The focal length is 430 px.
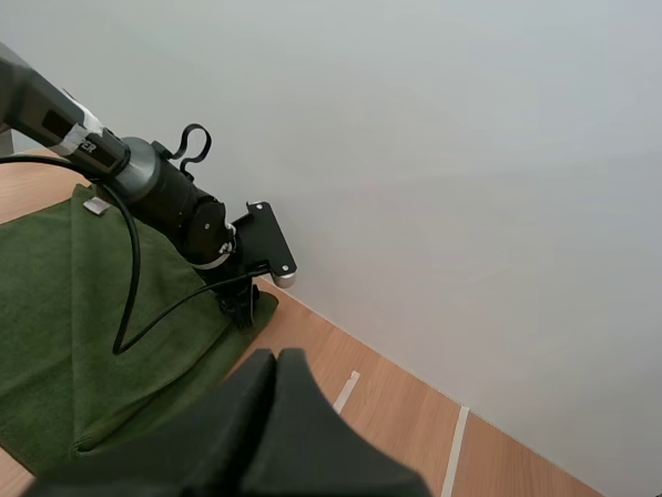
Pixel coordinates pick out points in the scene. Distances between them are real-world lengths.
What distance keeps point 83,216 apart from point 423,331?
1.751ft

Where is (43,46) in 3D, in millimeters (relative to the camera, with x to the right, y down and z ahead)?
(-456, -322, 675)

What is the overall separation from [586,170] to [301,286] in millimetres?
411

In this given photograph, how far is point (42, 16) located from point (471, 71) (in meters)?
0.642

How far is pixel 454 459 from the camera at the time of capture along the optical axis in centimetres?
55.8

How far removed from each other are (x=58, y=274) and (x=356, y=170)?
409mm

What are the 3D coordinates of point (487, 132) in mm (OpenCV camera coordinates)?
(167, -124, 459)

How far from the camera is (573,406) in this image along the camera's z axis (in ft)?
1.839

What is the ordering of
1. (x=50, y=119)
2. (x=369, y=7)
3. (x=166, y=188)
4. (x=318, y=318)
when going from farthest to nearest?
(x=318, y=318)
(x=369, y=7)
(x=166, y=188)
(x=50, y=119)

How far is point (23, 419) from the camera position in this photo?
415 mm

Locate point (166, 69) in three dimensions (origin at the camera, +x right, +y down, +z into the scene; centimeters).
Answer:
(-22.9, -25.0, 59.5)

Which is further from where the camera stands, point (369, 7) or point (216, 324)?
point (216, 324)

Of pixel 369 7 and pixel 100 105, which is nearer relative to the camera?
pixel 369 7

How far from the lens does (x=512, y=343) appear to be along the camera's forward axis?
55.8cm

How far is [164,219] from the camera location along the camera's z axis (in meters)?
0.406

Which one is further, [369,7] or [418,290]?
[418,290]

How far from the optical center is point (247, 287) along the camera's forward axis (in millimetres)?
529

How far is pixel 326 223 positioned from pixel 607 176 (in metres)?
0.332

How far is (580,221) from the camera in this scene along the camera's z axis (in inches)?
18.07

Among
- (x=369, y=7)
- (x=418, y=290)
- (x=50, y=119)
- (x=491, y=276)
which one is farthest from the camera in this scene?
(x=418, y=290)

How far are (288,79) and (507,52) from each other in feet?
0.818

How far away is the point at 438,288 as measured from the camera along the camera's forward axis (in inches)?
22.43

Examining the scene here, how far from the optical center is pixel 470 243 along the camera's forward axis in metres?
0.523
